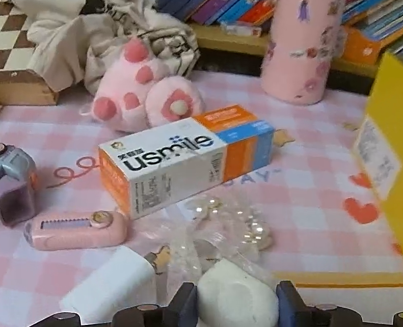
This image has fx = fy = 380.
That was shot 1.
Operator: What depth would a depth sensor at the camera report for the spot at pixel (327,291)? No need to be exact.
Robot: 244 mm
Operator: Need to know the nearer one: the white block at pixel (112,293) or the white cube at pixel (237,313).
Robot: the white cube
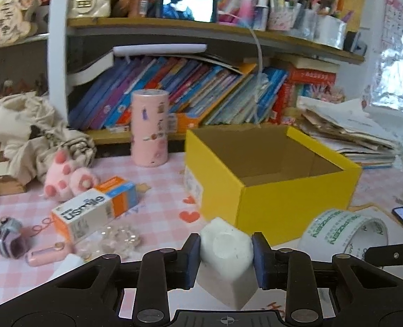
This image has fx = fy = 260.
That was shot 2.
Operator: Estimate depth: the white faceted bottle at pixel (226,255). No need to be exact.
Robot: 131 mm
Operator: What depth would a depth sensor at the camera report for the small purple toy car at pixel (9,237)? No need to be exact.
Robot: 294 mm
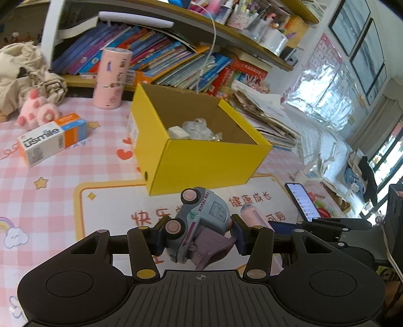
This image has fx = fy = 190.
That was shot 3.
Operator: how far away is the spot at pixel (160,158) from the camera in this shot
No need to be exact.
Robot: 257 mm
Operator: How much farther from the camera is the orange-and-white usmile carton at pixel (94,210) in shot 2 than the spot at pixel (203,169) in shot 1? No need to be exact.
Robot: 69 mm
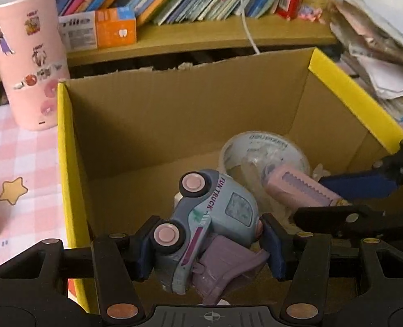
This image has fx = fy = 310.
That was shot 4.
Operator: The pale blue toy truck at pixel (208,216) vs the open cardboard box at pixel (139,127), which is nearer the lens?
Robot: the pale blue toy truck
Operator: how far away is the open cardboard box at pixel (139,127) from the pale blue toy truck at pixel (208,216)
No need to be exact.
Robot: 159 mm
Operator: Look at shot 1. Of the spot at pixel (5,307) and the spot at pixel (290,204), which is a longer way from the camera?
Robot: the spot at pixel (290,204)
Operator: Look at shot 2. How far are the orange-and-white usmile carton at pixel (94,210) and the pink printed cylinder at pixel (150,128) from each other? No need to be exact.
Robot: 236 mm
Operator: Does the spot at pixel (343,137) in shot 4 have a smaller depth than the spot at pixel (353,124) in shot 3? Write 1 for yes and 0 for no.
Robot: 1
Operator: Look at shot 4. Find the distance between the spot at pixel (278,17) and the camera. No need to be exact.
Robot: 516 mm
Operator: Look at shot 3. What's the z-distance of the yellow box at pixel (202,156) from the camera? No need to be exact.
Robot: 292 mm
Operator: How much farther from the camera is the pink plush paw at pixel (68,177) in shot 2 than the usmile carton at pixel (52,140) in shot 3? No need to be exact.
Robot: 163 mm
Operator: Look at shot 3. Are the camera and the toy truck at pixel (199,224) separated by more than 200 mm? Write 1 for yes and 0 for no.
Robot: 0
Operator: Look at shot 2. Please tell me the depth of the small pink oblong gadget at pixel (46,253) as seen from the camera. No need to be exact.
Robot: 307 mm
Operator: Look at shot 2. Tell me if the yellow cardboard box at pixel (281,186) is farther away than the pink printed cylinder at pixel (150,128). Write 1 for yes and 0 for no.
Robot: 0
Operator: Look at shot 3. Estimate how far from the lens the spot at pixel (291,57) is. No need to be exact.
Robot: 652 mm
